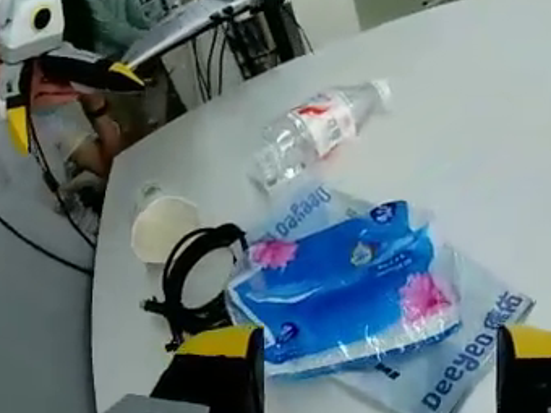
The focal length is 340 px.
Pixel (239, 78) sits 1.765 m from the camera.
Pixel (177, 120) and pixel (506, 23) are 0.633 m apart.
The z-distance from the camera to pixel (125, 191) is 0.496 m.
